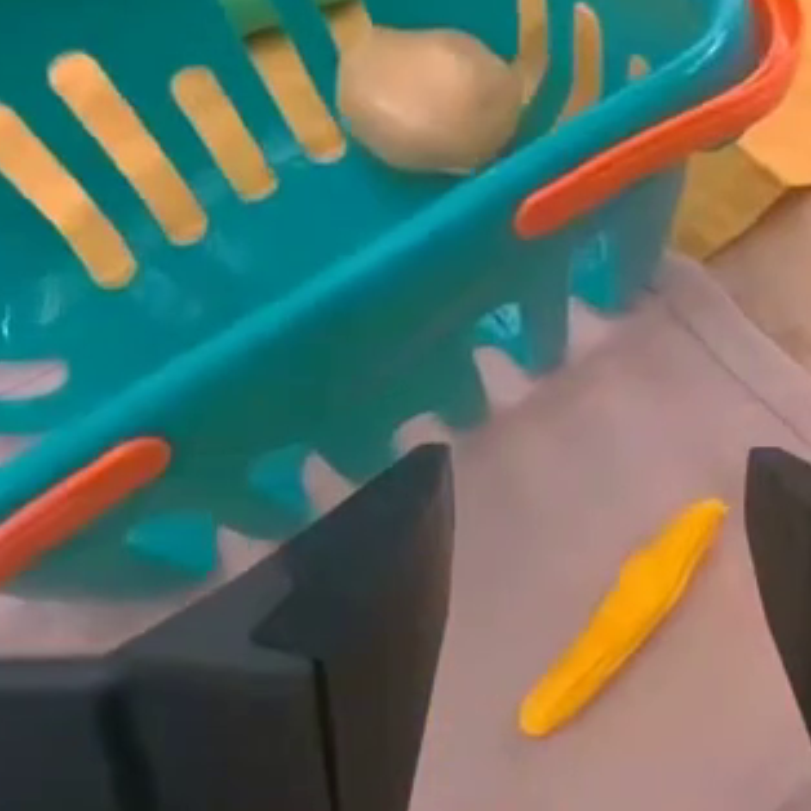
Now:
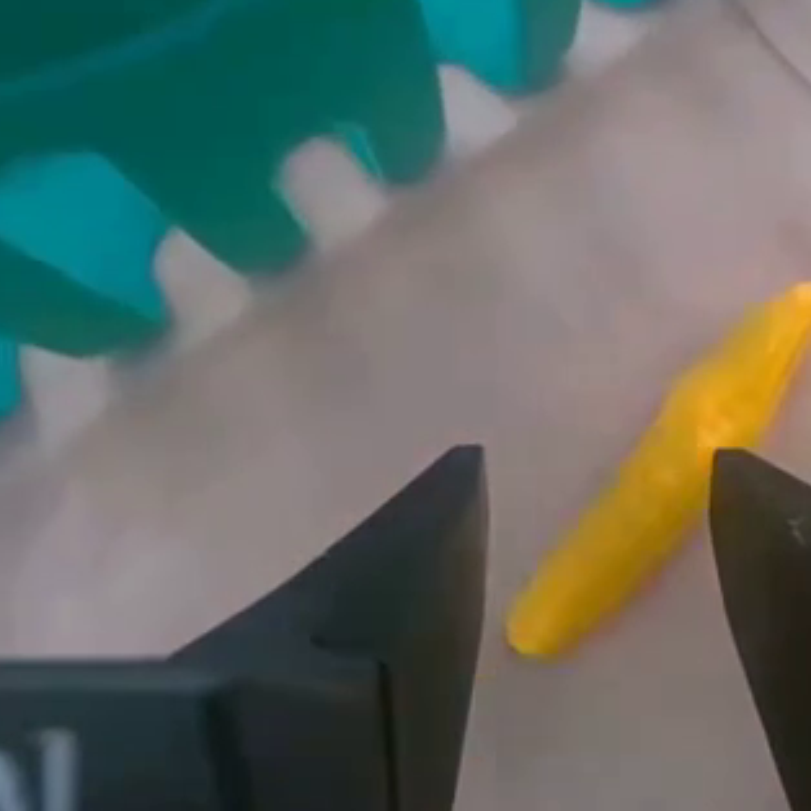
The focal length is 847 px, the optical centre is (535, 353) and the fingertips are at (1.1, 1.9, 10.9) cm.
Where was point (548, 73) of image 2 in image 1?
[555, 361]
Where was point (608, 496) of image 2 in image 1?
[583, 635]
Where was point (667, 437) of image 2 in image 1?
[621, 598]
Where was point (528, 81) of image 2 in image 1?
[541, 365]
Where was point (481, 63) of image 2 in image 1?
[512, 347]
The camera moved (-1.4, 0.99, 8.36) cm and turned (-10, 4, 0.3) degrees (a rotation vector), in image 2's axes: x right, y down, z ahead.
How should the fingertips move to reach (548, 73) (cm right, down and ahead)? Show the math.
Same point in image 1: (555, 361)
Lens distortion: small
Without the rotation = (555, 361) rotated by (10, -4, -0.3) degrees = (495, 212)
Disparity in y = 212 - 73 = 139 px
Pixels from centre = 212 - 353 = -141 px
Depth = (focal length * move down - pixels from centre * move ahead) / disparity = (847 * 0.99 - (-141) * 8.36) / 139 = (838.53 - (-1178.76)) / 139 = 2017.29 / 139 = 14.5 cm
Right of the camera = (x - centre x) * depth / focal length = (548 - 535) * 14.5 / 847 = 0.2 cm
Down from the camera = (y - centre y) * depth / focal length = (73 - 353) * 14.5 / 847 = -4.8 cm
From the fingertips = (right, down, depth) - fingertips = (0.2, -4.8, 14.5) - (1.1, 1.9, 10.9) = (-0.9, -6.7, 3.6) cm
Between the fingers? no
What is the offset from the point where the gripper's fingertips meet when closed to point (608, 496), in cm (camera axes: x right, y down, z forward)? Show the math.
Same point in image 1: (583, 635)
Lens distortion: small
Without the rotation = (583, 635) rotated by (10, -4, -0.3) degrees = (524, 478)
Disparity in x = 524 - 608 = -84 px
Pixels from centre = 524 - 535 = -11 px
Depth = (focal length * move right - pixels from centre * move ahead) / disparity = (847 * (-1.4) - (-11) * 8.36) / (-84) = (-1185.8 - (-91.96)) / (-84) = -1093.84 / (-84) = 13.0 cm
Right of the camera = (x - centre x) * depth / focal length = (608 - 535) * 13.0 / 847 = 1.1 cm
Down from the camera = (y - centre y) * depth / focal length = (496 - 353) * 13.0 / 847 = 2.2 cm
From the fingertips = (right, down, depth) - fingertips = (1.1, 2.2, 13.0) - (1.1, 1.9, 10.9) = (0.0, 0.3, 2.1) cm
Between the fingers? no
